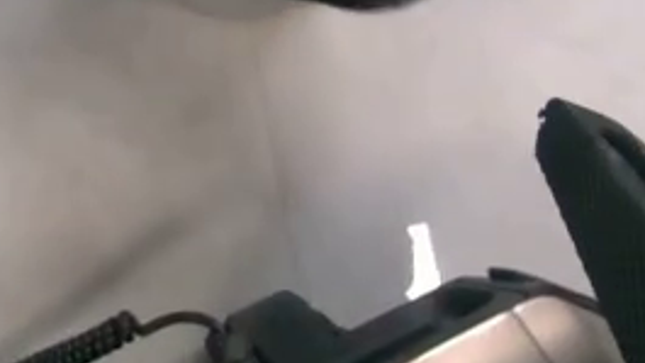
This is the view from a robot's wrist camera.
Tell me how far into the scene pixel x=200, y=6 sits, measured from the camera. 67.0 centimeters.
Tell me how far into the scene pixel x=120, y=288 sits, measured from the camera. 65.5 centimeters.
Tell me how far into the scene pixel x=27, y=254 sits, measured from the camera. 60.4 centimeters.
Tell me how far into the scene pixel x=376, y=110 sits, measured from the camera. 74.8 centimeters.
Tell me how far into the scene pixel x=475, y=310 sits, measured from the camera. 53.7 centimeters.
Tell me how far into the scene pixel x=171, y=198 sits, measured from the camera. 67.4 centimeters.
